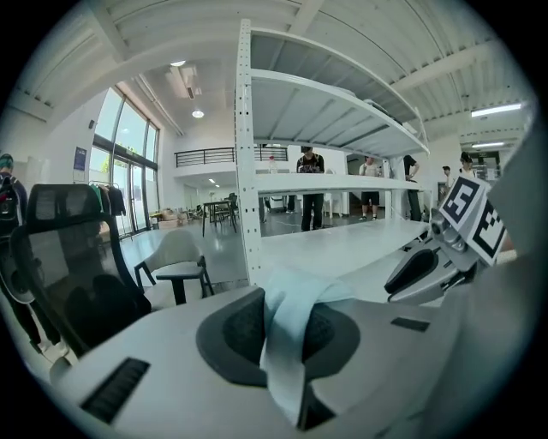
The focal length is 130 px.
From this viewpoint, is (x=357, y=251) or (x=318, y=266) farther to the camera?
(x=357, y=251)

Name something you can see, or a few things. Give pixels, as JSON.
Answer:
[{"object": "clothing", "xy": [291, 309]}]

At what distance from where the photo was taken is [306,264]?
54.2cm

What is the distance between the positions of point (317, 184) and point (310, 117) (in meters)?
0.555

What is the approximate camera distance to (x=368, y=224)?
1.215m

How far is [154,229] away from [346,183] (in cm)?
574.8

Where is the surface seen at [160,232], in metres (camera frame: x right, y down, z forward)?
(-3.544, 0.510, 3.329)

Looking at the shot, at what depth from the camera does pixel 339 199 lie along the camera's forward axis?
380.5cm

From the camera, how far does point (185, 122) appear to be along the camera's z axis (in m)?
4.502

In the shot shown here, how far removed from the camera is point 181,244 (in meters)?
0.899

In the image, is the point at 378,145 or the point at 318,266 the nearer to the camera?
the point at 318,266

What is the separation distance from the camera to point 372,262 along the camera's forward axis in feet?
1.748

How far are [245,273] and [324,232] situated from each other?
2.695 feet

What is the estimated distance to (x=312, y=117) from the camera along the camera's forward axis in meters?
0.649

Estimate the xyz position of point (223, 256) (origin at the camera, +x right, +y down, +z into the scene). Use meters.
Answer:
(-0.650, 0.530, 1.604)

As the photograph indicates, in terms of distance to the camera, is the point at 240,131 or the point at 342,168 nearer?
the point at 240,131

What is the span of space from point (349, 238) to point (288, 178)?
2.380 ft

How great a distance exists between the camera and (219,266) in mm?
1348
